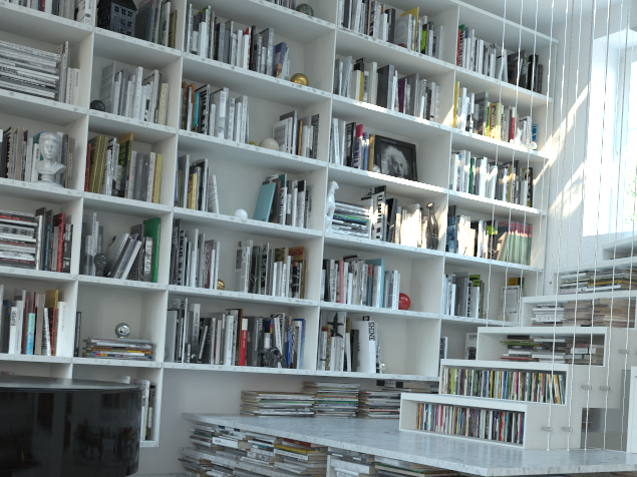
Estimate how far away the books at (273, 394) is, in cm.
479.6
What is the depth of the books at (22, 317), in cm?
397.3
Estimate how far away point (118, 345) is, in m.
4.18
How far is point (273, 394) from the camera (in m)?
4.79
